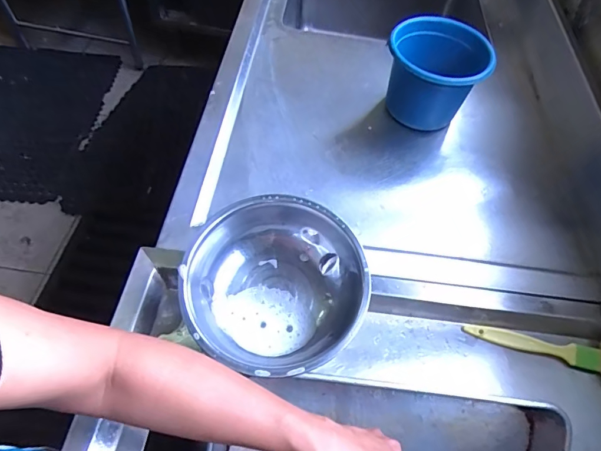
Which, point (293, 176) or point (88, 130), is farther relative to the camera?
point (88, 130)

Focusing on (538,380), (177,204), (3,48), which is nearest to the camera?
(538,380)

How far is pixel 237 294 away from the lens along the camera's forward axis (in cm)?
55.6

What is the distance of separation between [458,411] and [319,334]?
19.2 centimetres

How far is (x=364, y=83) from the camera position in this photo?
0.827m

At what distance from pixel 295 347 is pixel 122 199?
131.1 cm

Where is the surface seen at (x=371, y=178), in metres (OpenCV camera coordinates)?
(0.125, -0.082, 0.705)

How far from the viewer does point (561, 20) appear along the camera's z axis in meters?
0.912

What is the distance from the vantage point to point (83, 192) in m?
1.613

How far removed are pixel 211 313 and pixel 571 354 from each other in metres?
0.489

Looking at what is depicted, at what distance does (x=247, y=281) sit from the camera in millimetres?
567

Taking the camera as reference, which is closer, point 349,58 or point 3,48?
point 349,58

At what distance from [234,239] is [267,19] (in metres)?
0.634

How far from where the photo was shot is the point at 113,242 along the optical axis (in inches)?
59.89

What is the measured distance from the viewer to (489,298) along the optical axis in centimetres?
57.9

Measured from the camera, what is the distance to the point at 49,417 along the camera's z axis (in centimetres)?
51.4

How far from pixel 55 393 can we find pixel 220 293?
275 mm

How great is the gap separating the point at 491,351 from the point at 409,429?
0.537 feet

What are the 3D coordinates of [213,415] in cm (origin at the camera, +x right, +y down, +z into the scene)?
(-7.4, 16.2, 34.5)

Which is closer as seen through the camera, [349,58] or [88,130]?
[349,58]

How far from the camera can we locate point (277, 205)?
1.771ft

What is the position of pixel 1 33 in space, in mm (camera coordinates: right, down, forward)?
(-1431, -919, 1987)

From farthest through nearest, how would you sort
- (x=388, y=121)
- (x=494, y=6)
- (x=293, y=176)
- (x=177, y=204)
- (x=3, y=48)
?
1. (x=3, y=48)
2. (x=494, y=6)
3. (x=388, y=121)
4. (x=293, y=176)
5. (x=177, y=204)
